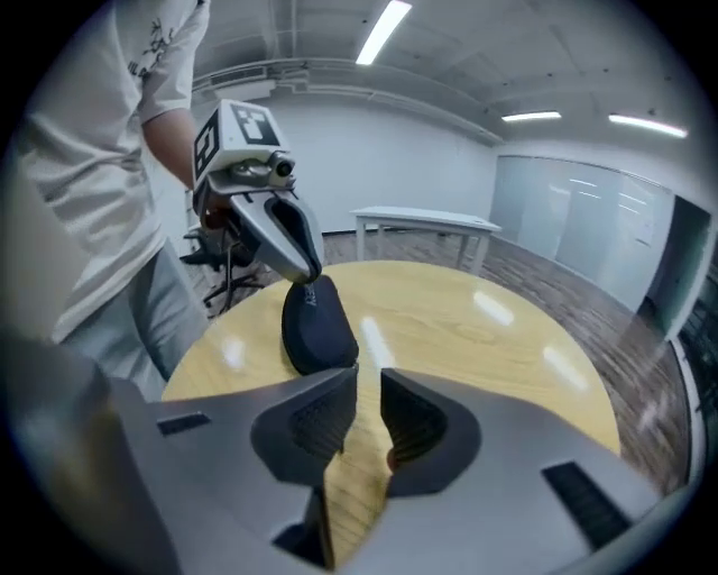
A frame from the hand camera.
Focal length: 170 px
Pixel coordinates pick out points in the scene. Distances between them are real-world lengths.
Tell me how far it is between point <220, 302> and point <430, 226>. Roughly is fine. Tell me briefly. 200 cm
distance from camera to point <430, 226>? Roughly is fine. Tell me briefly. Looks like 91 cm.
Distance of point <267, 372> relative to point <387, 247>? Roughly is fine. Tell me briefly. The distance is about 290 cm.
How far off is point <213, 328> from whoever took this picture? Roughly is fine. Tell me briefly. It's 21 cm away.
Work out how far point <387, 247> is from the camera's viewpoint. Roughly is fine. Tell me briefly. Roughly 292 cm from the viewpoint.
